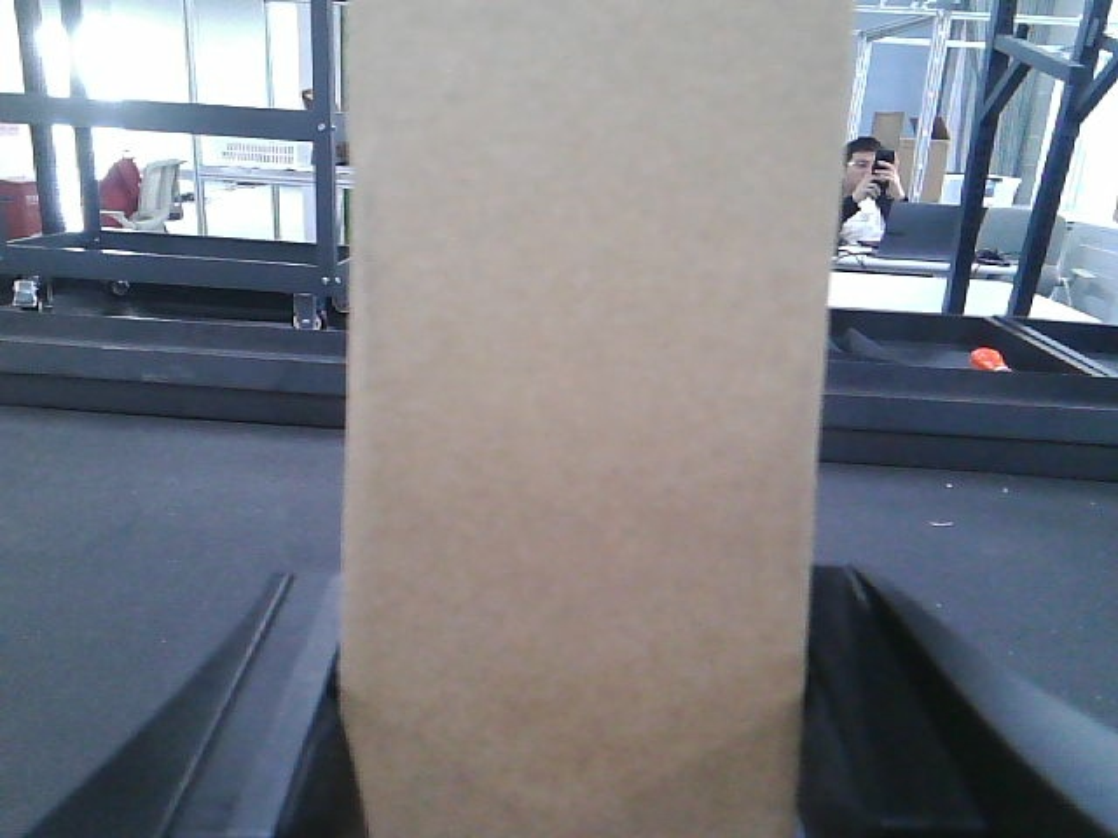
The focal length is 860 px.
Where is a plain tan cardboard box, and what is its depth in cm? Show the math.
Location: (596, 217)
Endpoints: (350, 415), (816, 421)
Apparent size = √((816 − 350)² + (421 − 415)²) = 466 px
Physical size ≈ 4.9 cm
Depth = focal length × physical size / apparent size = 860 × 4.9 / 466 = 9.0 cm
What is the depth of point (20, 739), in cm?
49.8
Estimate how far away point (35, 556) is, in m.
0.705
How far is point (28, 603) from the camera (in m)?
0.637
